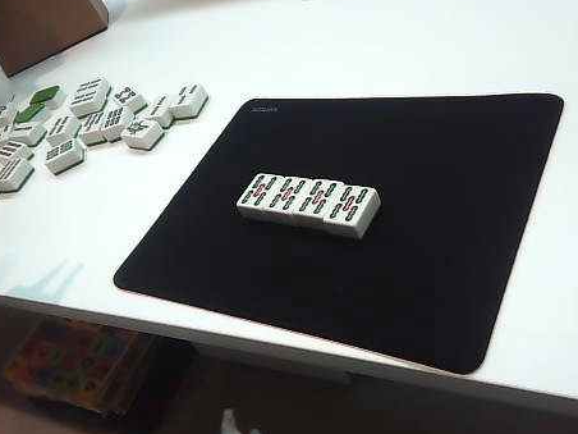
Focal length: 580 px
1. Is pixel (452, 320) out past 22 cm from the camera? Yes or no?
Yes
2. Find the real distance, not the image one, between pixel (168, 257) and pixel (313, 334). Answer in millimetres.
194 mm
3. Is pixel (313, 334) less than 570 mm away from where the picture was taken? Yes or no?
Yes
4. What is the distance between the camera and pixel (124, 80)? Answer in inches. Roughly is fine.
36 in
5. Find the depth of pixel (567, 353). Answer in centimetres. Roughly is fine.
36 cm
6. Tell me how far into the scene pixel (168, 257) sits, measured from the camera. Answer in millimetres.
571 mm
